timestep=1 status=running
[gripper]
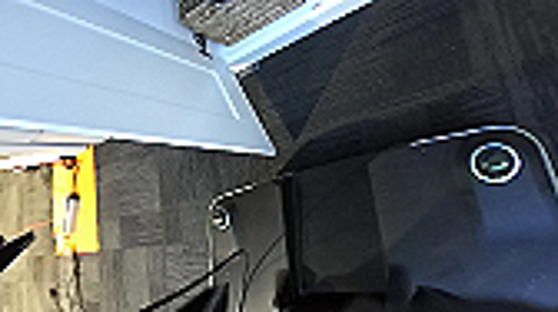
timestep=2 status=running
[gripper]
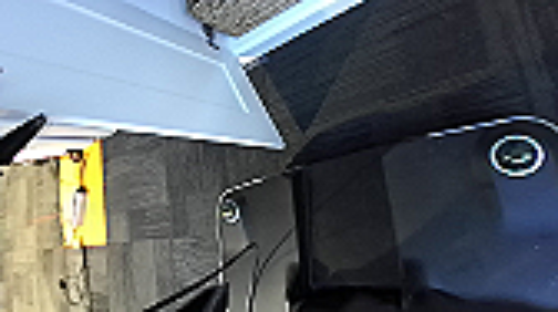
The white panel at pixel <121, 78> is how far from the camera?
556 millimetres

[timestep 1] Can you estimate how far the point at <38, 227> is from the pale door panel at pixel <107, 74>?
2079 millimetres

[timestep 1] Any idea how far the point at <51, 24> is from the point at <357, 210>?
698 millimetres

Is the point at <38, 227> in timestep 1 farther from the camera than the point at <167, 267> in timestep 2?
yes

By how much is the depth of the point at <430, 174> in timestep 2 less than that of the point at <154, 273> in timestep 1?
845 millimetres

